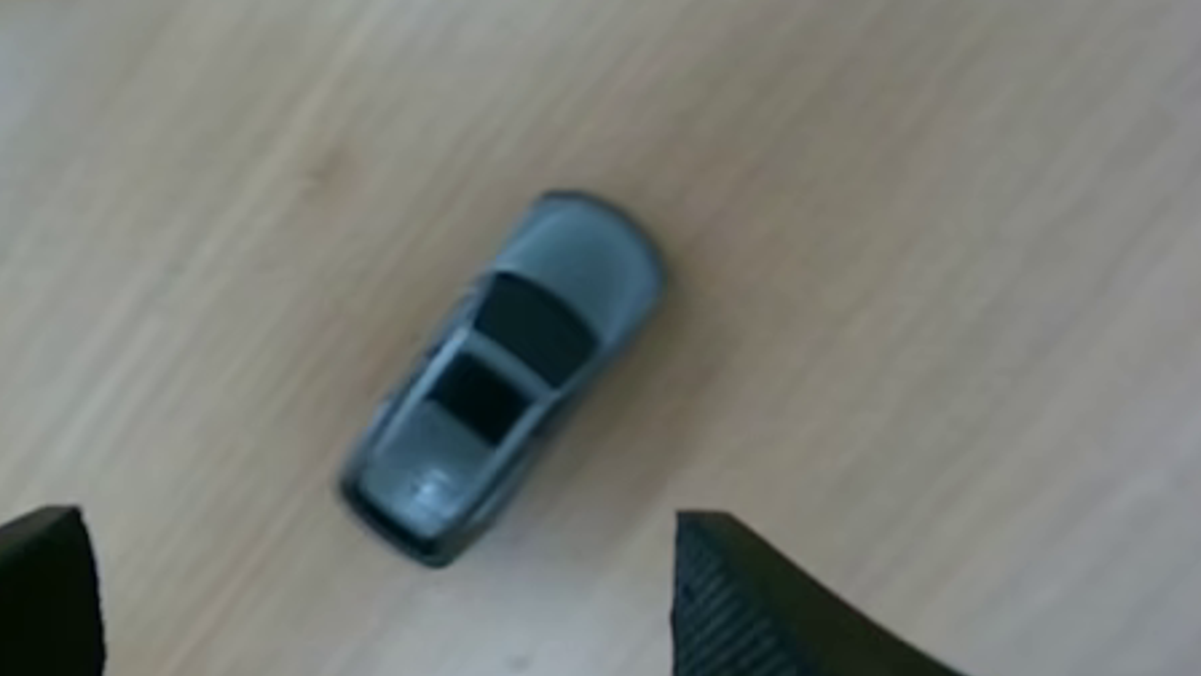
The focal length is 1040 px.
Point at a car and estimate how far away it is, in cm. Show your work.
Position in the image: (577, 280)
Opposite edges: (380, 535), (626, 214)
Size in pixels = sqrt((626 - 380)^2 + (535 - 214)^2) = 404 px
Physical size ≈ 6.8 cm
Distance from the camera = focal length * physical size / size in pixels = 1040 * 6.8 / 404 = 17.5 cm
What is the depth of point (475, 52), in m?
0.19
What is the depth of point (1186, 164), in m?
0.17
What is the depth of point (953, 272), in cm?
17.3
